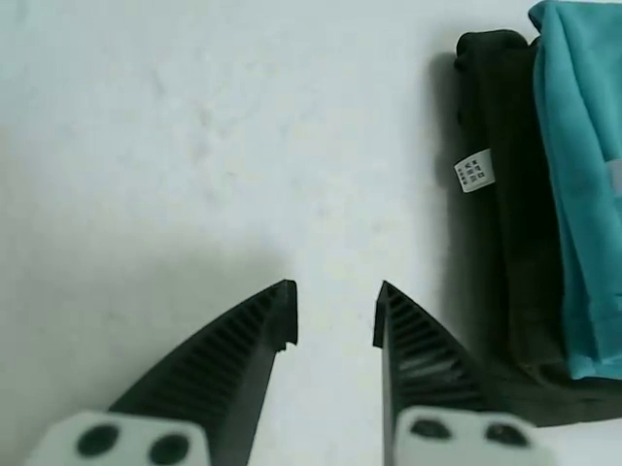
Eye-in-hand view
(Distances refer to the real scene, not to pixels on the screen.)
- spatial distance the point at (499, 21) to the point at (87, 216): 22.9 centimeters.
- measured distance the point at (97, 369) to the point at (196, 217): 5.9 centimeters.
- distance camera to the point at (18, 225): 14.4 centimeters.
